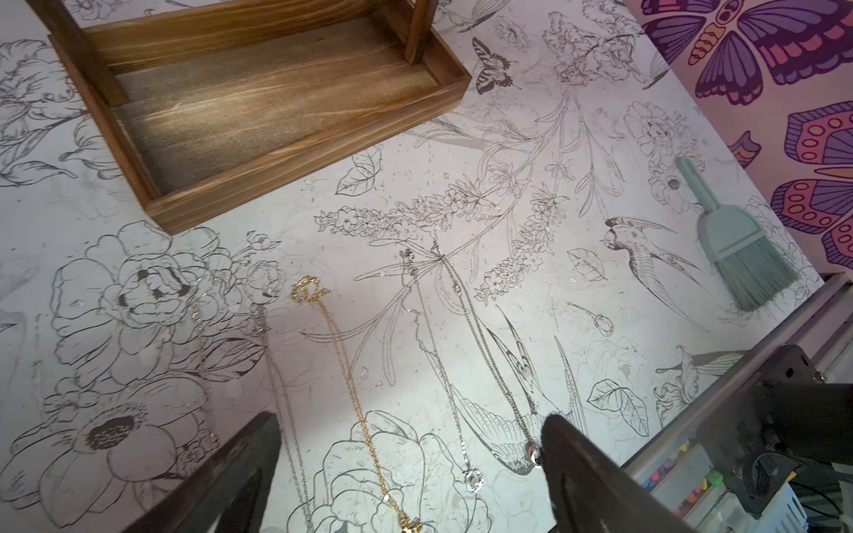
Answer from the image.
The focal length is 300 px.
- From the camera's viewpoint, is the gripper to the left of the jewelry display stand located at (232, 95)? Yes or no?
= No.
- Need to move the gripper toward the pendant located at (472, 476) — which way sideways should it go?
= right
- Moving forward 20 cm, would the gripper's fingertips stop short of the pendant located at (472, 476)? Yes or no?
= No.
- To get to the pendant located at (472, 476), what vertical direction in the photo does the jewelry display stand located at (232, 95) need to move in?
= down
